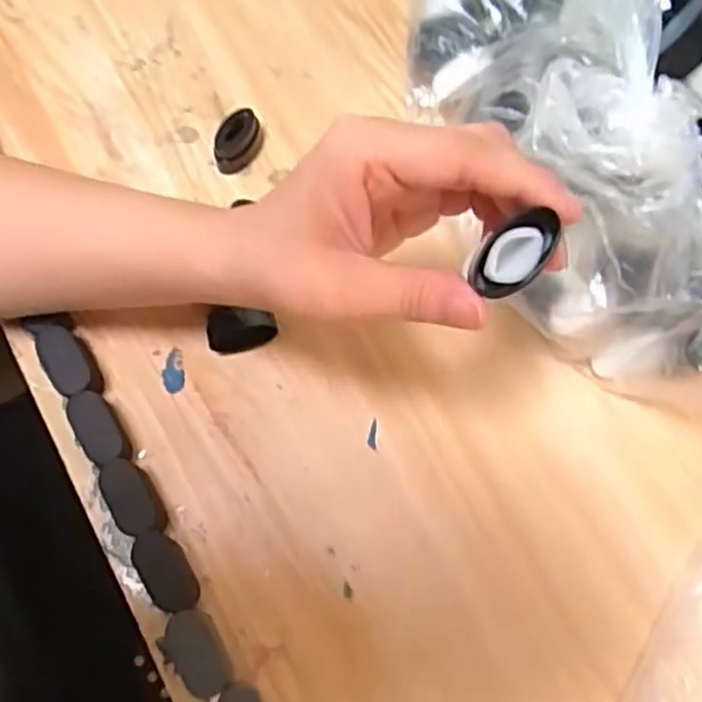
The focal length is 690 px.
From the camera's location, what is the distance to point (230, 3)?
16.60 inches

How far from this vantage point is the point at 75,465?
0.328 meters

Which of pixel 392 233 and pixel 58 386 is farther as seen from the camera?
pixel 58 386

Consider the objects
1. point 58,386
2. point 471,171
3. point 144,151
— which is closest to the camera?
point 471,171

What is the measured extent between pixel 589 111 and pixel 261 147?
18.1 cm

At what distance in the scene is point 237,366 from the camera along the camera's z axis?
1.133ft

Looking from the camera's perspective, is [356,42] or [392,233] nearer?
[392,233]

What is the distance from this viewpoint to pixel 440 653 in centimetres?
29.8

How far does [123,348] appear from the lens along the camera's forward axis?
0.350 m

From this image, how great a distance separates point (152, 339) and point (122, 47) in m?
0.185

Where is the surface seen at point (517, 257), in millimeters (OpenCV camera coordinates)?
(55, -30, 230)

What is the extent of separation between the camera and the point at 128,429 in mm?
337

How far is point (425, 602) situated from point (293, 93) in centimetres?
29.8

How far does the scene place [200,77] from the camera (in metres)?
0.408

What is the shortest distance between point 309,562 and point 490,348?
0.139 metres

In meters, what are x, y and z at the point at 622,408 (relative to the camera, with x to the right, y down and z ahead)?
(0.136, 0.030, 0.340)

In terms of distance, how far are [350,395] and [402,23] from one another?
23.7cm

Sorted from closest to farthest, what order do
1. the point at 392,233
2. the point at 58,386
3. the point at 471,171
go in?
the point at 471,171 < the point at 392,233 < the point at 58,386

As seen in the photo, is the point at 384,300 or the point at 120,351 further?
the point at 120,351

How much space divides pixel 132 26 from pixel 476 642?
0.386 m

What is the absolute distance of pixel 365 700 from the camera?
0.953 feet

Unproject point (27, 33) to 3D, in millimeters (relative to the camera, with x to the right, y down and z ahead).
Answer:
(-190, -185, 423)

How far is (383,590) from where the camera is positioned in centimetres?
30.7
